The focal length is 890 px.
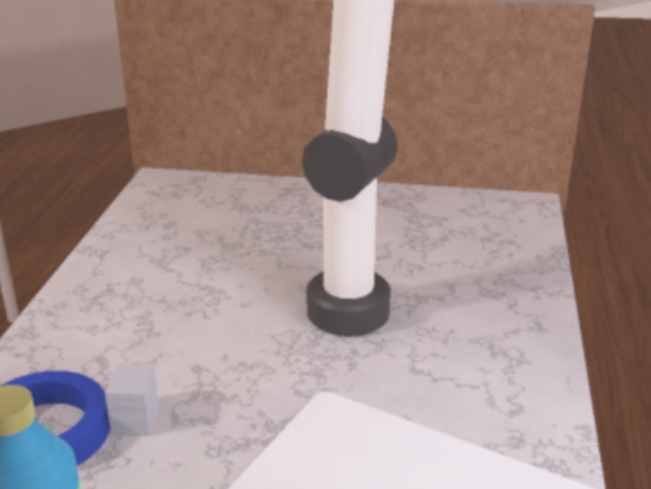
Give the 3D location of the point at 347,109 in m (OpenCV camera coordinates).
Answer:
(0.019, -0.114, 0.757)

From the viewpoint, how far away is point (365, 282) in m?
0.847

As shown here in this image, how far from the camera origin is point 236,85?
112.9 cm

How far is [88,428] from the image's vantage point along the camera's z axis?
69.9 centimetres

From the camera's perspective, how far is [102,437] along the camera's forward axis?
715 mm

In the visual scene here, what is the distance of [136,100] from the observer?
1.161 meters

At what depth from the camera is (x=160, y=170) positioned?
3.929ft

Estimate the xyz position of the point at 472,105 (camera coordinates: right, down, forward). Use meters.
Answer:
(0.180, -0.170, 1.094)

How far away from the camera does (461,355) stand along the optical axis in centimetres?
82.8

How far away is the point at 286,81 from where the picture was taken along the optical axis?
3.662 ft

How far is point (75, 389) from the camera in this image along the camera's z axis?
2.455 ft
